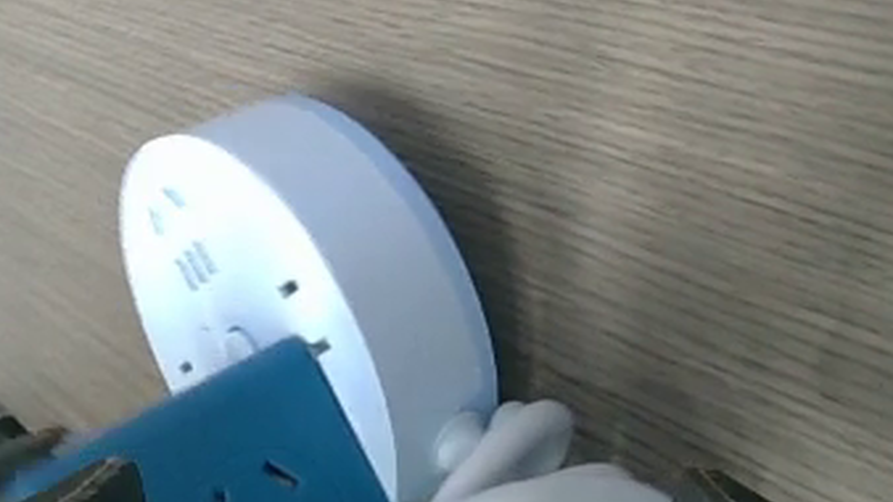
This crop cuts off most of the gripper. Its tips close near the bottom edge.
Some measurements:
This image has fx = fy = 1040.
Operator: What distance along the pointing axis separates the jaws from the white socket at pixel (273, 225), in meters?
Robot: Around 0.064 meters to go.
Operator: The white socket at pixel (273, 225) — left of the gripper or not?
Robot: Yes
